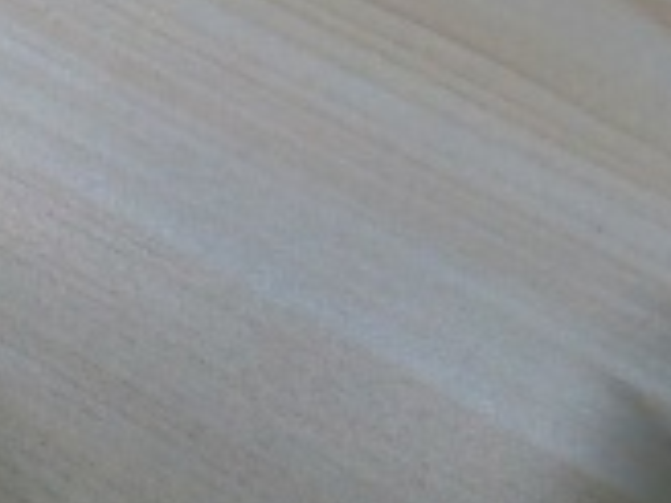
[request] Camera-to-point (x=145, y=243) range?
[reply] Roughly 11.0 centimetres.
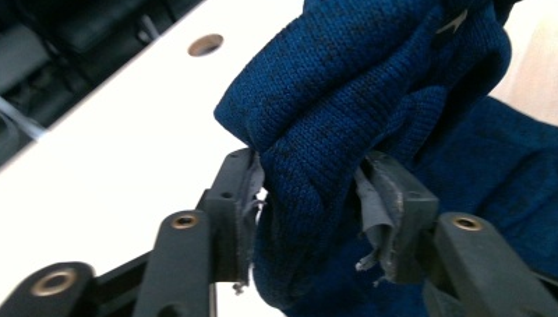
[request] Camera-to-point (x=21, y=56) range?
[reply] Roughly 127.1 centimetres.
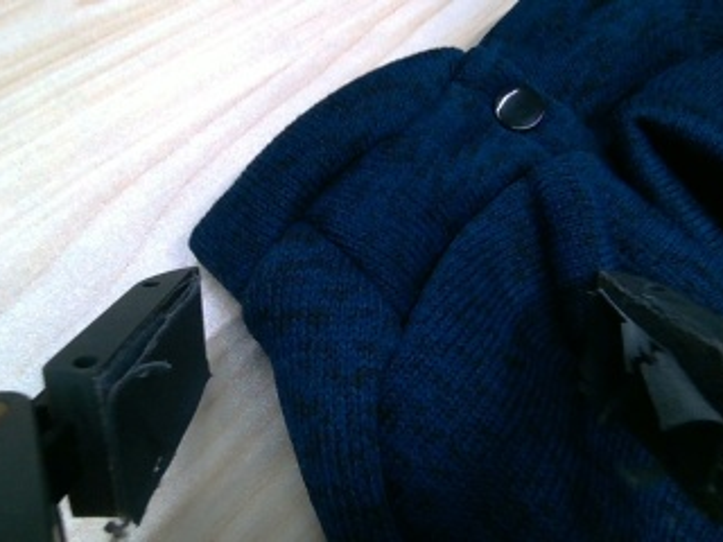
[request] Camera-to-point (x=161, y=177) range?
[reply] Roughly 12.6 centimetres.
